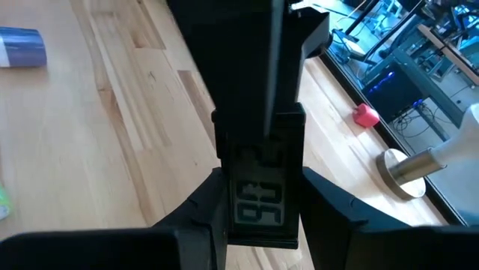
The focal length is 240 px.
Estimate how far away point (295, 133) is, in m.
0.089
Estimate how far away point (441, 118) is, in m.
2.420
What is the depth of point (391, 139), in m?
0.515
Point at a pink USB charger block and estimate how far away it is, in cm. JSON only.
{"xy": [364, 115], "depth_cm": 49.0}
